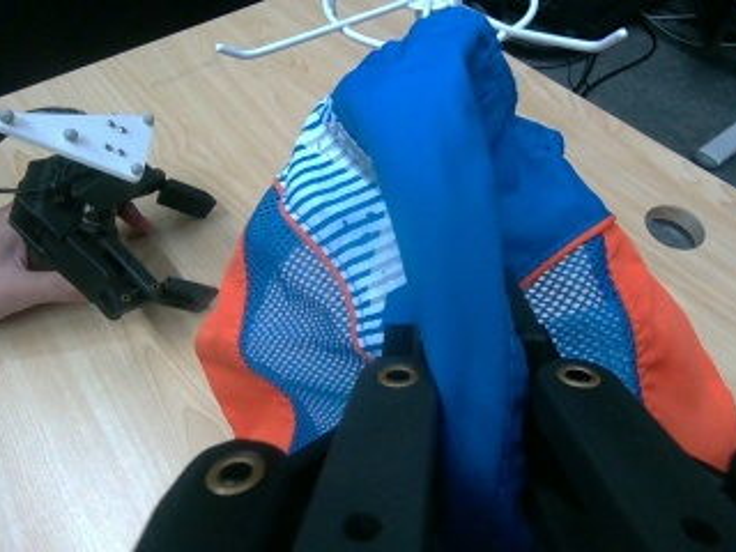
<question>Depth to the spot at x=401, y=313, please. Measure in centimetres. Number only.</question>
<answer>10.0</answer>
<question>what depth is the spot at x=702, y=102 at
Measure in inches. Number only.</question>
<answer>58.7</answer>
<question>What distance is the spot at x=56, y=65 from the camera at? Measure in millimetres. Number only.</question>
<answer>1414</answer>
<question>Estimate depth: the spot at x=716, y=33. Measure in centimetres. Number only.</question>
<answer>156.8</answer>
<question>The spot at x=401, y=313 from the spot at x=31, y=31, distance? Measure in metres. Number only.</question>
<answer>1.618</answer>
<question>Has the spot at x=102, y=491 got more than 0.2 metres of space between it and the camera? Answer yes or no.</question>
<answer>yes</answer>
